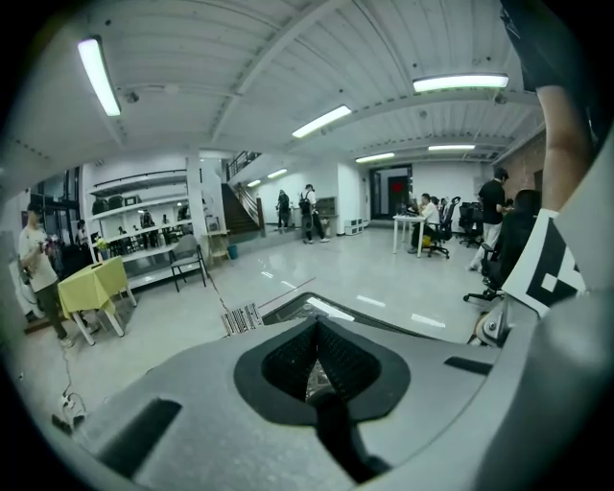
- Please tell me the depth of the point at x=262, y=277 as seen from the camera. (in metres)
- 2.103 m.
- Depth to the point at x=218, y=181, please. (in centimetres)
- 417.0 cm.
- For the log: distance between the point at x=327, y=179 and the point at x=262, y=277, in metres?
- 3.618 m.
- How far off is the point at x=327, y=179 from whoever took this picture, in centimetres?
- 432.2 cm.
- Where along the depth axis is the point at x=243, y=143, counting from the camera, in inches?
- 109.7 in.
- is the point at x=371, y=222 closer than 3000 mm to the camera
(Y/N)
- N.
